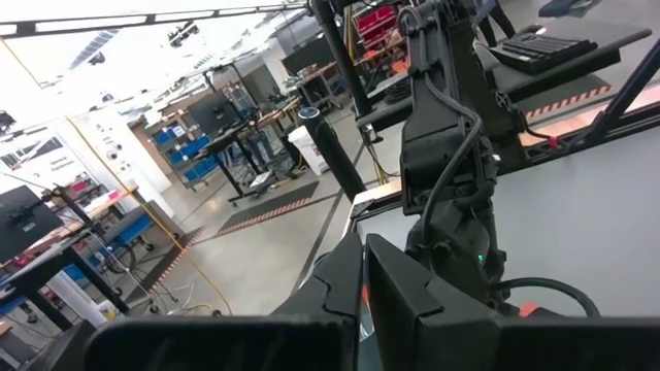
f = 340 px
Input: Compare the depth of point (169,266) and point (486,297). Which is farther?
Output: Point (169,266).
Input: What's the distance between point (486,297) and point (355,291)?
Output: 23cm.
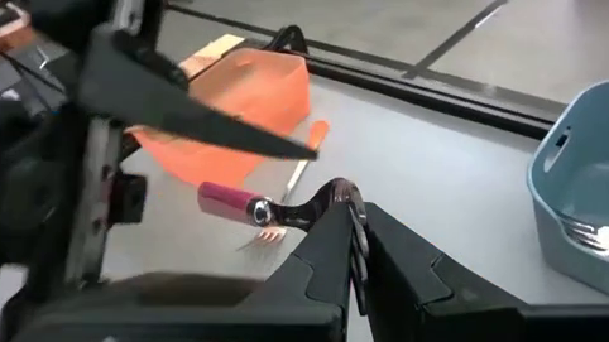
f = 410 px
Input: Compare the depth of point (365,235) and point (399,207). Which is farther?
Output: Point (399,207).
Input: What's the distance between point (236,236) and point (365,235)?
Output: 32cm.
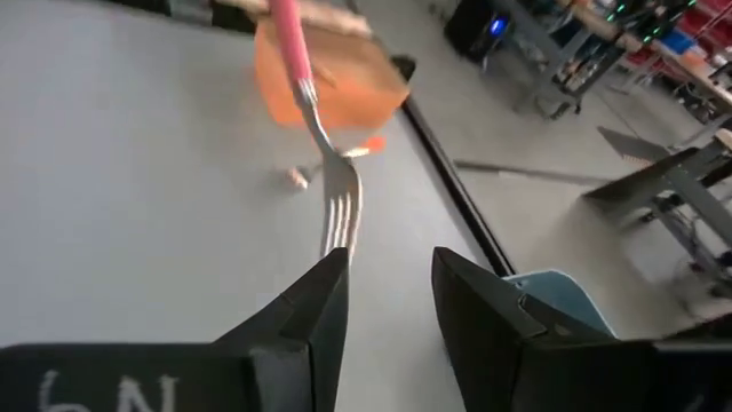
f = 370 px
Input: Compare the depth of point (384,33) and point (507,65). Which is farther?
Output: Point (507,65).
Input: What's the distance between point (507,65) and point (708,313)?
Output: 238cm.
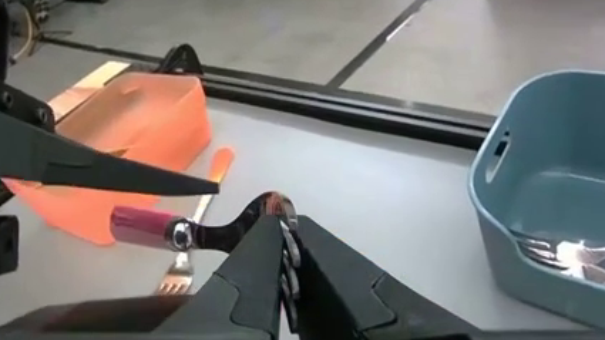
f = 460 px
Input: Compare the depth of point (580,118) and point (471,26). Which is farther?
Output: Point (471,26).
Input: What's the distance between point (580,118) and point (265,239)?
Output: 31cm.
